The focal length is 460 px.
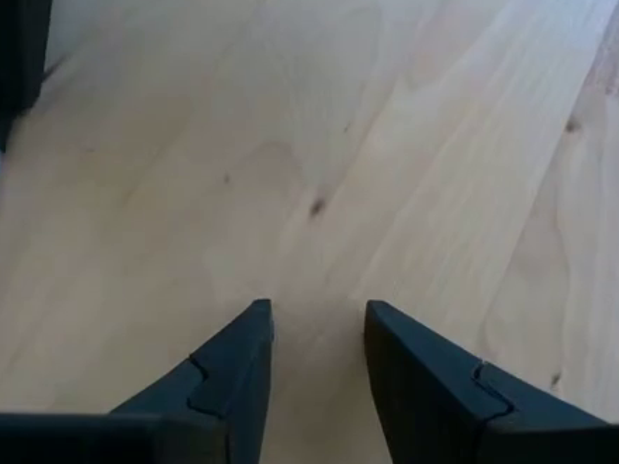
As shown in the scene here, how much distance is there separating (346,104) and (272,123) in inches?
0.80

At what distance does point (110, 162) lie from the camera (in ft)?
0.341

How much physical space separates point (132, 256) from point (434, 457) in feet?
0.232

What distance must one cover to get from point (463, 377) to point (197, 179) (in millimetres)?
69

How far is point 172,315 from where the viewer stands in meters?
0.096

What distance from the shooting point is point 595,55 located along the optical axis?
130mm

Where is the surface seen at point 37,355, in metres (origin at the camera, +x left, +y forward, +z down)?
(0.058, 0.090, 0.026)

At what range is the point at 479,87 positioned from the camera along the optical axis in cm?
12.3

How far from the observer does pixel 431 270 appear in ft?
0.352

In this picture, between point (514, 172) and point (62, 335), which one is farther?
point (514, 172)

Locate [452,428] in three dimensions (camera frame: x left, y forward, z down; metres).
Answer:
(-0.020, 0.065, 0.027)

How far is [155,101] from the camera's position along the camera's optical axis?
0.110 m

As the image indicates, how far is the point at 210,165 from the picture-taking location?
0.107m

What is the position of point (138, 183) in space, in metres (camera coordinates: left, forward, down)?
(0.040, 0.103, -0.011)

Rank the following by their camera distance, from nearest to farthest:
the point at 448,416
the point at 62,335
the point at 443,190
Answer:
the point at 448,416, the point at 62,335, the point at 443,190

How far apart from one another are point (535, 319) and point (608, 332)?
0.64 inches

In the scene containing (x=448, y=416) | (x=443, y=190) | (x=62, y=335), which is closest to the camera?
(x=448, y=416)

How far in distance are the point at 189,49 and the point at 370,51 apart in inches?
1.87

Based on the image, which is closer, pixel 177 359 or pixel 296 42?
pixel 177 359

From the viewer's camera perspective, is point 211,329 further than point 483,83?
No

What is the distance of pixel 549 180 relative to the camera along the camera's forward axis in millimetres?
117

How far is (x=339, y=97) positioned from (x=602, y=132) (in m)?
0.067

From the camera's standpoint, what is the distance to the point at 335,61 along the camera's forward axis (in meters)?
0.121
